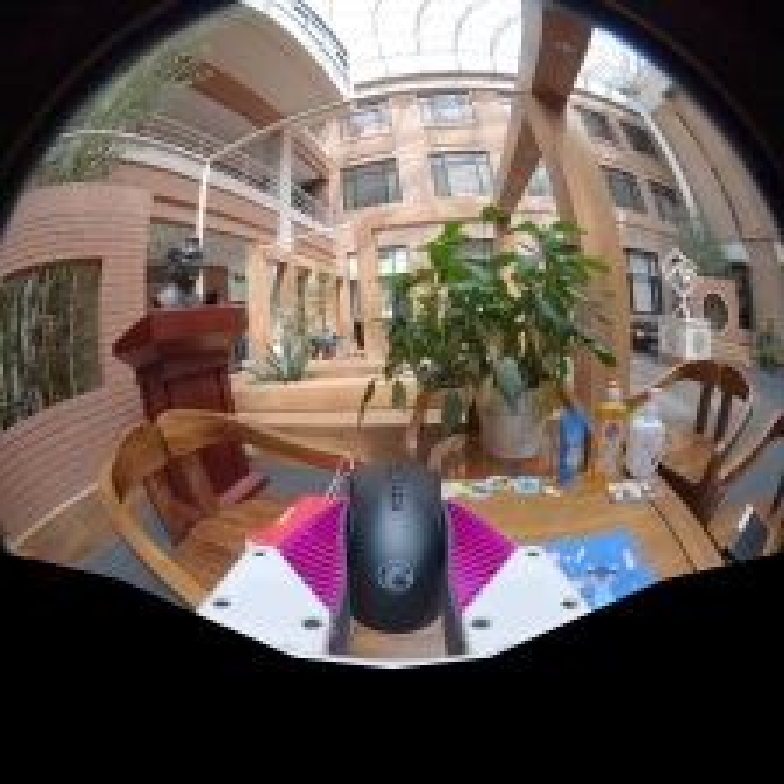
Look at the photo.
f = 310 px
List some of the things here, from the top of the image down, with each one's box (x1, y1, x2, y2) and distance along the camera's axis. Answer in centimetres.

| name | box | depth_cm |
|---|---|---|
| green potted plant | [378, 220, 616, 458] | 97.6 |
| black bust sculpture | [154, 234, 203, 308] | 114.3 |
| red wooden podium | [112, 308, 270, 522] | 117.1 |
| orange liquid bottle | [588, 382, 630, 486] | 51.3 |
| white pump bottle | [623, 388, 665, 480] | 48.4 |
| wooden chair | [98, 410, 343, 609] | 61.7 |
| blue tube | [560, 413, 584, 486] | 53.1 |
| small sticker | [514, 476, 539, 494] | 58.5 |
| small sticker | [466, 483, 494, 500] | 59.3 |
| blue cartoon mouse pad | [542, 532, 651, 609] | 29.6 |

